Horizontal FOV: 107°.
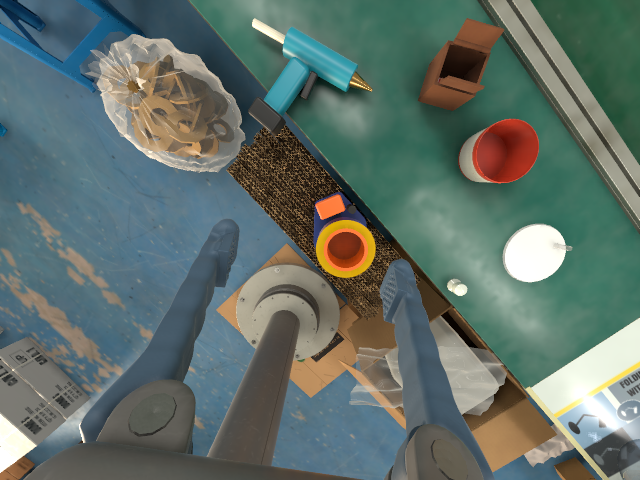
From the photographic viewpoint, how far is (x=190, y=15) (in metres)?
1.027

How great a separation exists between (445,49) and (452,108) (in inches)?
3.41

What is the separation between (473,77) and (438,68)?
59mm

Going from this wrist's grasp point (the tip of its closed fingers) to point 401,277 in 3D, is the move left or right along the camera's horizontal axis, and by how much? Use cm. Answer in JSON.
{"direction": "right", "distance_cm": 5.8}

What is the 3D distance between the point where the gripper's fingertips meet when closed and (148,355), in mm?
117

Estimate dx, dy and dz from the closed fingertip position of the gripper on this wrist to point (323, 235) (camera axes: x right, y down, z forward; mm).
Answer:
(11, -22, 245)

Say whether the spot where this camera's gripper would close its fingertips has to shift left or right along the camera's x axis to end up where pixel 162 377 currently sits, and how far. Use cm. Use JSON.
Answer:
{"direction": "left", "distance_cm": 4.0}

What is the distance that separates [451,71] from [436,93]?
65mm

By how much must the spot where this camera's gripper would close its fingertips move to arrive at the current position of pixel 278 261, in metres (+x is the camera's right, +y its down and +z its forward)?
(-0.208, 0.096, 1.041)

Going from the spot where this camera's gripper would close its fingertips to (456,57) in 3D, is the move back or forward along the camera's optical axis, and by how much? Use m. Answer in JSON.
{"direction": "forward", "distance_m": 0.162}

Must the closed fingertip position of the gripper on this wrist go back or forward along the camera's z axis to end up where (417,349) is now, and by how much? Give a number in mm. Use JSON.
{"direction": "back", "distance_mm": 72}

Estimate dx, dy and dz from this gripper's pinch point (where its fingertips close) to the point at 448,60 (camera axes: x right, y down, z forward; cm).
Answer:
(19.3, -27.7, 17.2)

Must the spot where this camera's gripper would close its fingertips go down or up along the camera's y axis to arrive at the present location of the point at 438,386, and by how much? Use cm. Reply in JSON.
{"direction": "down", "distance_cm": 4.0}

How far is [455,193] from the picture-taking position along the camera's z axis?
1.348ft

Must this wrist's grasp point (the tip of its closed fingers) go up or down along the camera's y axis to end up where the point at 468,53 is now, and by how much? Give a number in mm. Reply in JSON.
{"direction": "up", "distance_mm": 268}

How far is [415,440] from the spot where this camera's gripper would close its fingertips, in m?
0.122

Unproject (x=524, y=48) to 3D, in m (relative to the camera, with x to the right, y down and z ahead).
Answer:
(0.306, -0.287, 0.356)

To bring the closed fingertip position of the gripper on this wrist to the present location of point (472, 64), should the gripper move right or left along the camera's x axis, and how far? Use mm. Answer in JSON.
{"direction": "right", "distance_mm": 225}

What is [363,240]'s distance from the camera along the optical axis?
1.360 ft

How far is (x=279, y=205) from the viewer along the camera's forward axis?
472 mm
